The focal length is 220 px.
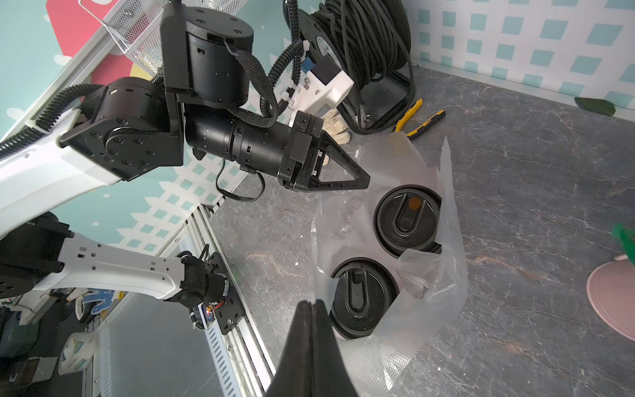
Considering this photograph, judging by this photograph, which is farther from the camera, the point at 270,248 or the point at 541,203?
the point at 270,248

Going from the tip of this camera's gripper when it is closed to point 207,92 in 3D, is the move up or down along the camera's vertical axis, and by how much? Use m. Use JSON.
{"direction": "up", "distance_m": 0.133}

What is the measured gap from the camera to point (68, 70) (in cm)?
43.6

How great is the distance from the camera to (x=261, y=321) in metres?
0.497

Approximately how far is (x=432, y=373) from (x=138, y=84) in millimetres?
508

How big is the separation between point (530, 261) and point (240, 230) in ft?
2.023

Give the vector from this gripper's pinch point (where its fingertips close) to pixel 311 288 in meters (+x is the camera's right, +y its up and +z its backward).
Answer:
(-0.002, -0.141, -0.380)

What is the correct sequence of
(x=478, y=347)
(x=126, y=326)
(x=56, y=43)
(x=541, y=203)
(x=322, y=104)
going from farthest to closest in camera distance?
(x=126, y=326)
(x=56, y=43)
(x=541, y=203)
(x=478, y=347)
(x=322, y=104)

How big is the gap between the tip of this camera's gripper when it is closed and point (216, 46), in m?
0.192

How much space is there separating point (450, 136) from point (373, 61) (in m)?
0.218

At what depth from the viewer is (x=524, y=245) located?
347mm

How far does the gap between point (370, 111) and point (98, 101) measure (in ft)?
1.761

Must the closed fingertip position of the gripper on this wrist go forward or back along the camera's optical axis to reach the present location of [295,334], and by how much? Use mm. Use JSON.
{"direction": "back", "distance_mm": 21}

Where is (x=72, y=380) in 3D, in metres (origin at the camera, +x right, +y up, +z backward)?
(-0.766, -0.560, -0.709)

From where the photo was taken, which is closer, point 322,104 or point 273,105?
point 273,105

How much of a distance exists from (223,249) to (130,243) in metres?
0.325

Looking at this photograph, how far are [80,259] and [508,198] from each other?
2.213 ft

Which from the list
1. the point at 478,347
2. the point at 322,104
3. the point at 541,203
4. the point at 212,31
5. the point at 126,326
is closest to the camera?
the point at 212,31

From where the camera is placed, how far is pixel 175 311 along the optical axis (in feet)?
2.059

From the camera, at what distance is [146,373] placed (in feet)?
1.928

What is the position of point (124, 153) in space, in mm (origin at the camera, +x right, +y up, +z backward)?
(-173, 34, -204)

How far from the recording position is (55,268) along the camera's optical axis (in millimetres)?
289

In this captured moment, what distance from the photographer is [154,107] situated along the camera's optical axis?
20.0 cm

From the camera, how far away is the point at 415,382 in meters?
0.342

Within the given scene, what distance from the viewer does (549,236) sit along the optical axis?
0.338m

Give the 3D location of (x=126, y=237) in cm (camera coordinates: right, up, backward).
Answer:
(-57.3, -12.9, -68.5)

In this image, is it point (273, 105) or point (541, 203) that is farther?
point (541, 203)
